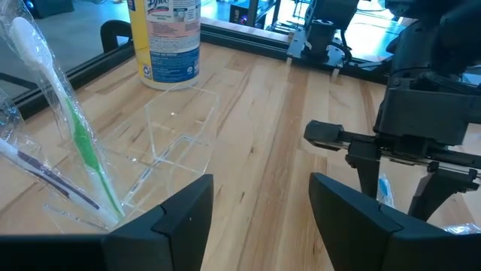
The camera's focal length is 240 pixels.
tool tip to the toothbrushing station at <176, 139> (centimeters): 24.6
